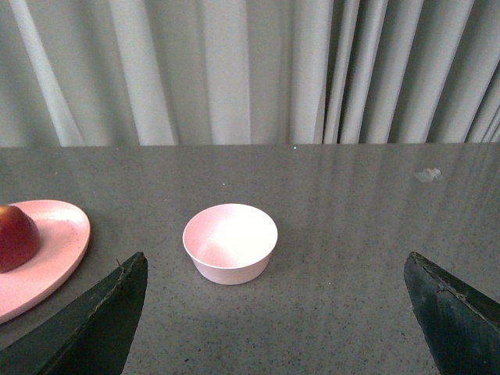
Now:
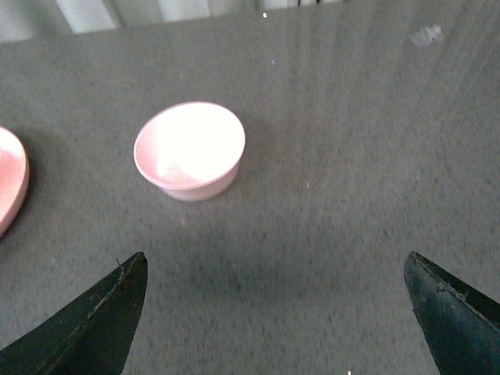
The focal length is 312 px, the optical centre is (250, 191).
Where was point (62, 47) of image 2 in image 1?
[129, 154]
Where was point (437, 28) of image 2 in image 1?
[437, 170]
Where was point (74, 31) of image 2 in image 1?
[141, 144]
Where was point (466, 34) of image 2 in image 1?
[463, 177]
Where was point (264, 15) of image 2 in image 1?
[294, 147]
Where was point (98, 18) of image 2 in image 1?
[163, 137]
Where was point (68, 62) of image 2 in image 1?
[132, 165]
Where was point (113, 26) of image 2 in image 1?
[173, 143]
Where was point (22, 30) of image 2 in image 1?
[103, 139]
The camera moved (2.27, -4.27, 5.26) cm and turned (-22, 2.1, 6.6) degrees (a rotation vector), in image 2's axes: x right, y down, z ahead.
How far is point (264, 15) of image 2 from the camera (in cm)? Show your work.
Match in image 1: (294, 147)
Lens distortion: small
Without the rotation = (294, 147) rotated by (22, -2.1, -6.6) degrees = (274, 6)
Shift in x = 274 - 264 = 10 px
Pixels from centre = 274 - 250 = 24 px
Depth = (focal length · move right - pixels from centre · move ahead) / shift = (312 · 2.27 - 24 · 5.26) / 10 = (708.24 - 126.24) / 10 = 582 / 10 = 58.2 cm
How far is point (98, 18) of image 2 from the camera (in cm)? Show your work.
Match in image 1: (163, 137)
Lens distortion: small
Without the rotation = (163, 137) rotated by (22, -2.1, -6.6) degrees = (122, 10)
Shift in x = 122 - 98 = 24 px
Pixels from centre = 122 - 250 = -128 px
Depth = (focal length · move right - pixels from centre · move ahead) / shift = (312 · 2.27 - (-128) · 5.26) / 24 = (708.24 - (-673.28)) / 24 = 1381.52 / 24 = 57.6 cm
